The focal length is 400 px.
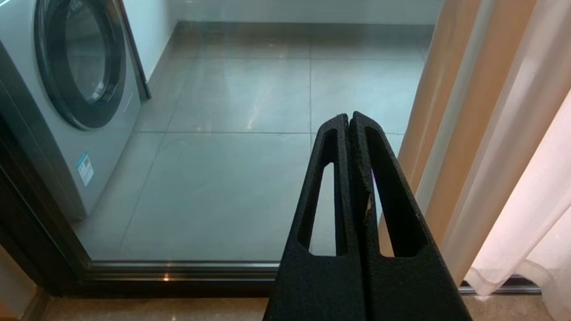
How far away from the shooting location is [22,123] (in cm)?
95.4

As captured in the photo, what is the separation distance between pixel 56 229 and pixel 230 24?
145.7 cm

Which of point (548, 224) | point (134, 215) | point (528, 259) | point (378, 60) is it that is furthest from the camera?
point (378, 60)

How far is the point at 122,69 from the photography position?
4.808 ft

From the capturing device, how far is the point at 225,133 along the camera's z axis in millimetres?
1608

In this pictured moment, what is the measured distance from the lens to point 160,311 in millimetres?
1105

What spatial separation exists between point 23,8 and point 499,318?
144.8cm

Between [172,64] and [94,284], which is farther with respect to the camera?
[172,64]

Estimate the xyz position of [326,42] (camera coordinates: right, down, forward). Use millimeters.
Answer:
(209, -598, 1993)

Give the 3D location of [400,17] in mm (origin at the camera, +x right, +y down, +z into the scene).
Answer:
(604, -748, 2016)

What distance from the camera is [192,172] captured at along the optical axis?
1484mm

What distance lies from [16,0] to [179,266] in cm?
76.1

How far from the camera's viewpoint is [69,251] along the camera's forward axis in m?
1.076

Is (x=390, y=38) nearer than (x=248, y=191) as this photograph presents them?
No

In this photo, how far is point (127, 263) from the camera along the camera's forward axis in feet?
3.832

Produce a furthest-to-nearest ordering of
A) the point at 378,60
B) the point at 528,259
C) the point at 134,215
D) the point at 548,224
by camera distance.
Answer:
the point at 378,60 → the point at 134,215 → the point at 528,259 → the point at 548,224

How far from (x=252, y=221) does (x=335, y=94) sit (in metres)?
0.708

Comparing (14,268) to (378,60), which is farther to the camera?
(378,60)

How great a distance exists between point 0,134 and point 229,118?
2.931ft

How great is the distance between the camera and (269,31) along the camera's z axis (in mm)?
2078

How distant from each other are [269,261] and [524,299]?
731 mm

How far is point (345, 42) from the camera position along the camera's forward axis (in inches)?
78.22

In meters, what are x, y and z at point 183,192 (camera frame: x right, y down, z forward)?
(-0.351, 0.109, 1.426)
